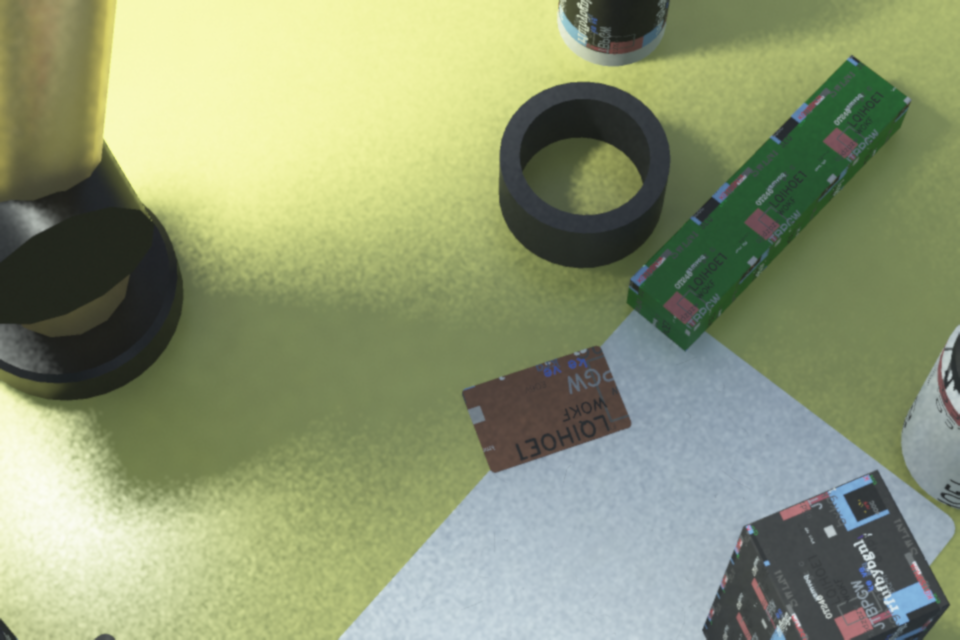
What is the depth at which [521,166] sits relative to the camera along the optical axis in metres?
1.215

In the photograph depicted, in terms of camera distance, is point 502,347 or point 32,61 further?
point 502,347

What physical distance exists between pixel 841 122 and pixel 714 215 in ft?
0.325

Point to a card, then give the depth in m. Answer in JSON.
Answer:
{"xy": [546, 409], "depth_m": 1.165}

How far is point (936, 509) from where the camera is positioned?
1.142 m

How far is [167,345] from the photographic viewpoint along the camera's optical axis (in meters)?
1.177

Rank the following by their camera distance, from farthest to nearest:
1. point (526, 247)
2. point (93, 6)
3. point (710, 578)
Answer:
point (526, 247)
point (710, 578)
point (93, 6)

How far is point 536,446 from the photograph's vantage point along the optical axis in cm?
115.6

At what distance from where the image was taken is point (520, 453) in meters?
1.154

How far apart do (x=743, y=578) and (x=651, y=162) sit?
0.294 m

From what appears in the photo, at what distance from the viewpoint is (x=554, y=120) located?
120.9 centimetres

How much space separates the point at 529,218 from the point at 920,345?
24.0cm

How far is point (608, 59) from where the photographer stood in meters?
1.249

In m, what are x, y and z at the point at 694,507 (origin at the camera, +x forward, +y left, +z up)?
(1.143, -0.121, -0.106)

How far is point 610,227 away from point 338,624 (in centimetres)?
27.1

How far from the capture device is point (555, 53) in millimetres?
1260

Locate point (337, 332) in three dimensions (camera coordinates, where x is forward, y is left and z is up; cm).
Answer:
(118.6, 8.3, -0.7)
